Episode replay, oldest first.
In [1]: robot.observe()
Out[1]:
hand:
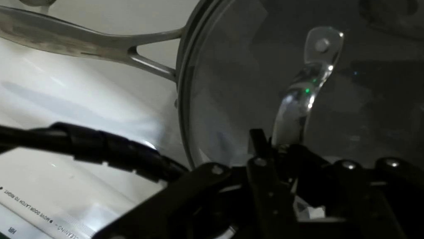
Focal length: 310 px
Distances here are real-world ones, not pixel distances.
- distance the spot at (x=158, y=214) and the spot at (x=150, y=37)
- approx. 6.2 in
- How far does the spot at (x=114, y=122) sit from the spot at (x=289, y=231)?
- approx. 12.6 in
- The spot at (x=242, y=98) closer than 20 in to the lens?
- yes
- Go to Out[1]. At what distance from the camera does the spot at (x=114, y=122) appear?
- approx. 14.5 in
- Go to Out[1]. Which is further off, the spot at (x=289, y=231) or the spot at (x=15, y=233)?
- the spot at (x=15, y=233)
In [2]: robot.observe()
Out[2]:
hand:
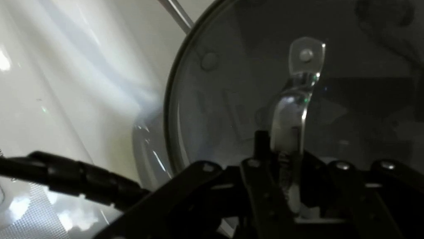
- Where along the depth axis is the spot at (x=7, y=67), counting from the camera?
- approx. 8.8 in
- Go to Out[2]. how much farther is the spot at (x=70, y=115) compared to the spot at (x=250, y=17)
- approx. 4.5 in
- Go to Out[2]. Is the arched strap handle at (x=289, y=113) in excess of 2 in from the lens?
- yes
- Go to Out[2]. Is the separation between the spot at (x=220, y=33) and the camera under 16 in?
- yes
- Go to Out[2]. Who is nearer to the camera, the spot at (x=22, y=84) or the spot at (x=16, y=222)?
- the spot at (x=16, y=222)
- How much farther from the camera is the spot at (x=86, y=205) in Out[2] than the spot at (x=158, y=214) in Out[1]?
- 4.6 in
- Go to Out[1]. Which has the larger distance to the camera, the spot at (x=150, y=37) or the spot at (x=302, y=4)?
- the spot at (x=150, y=37)
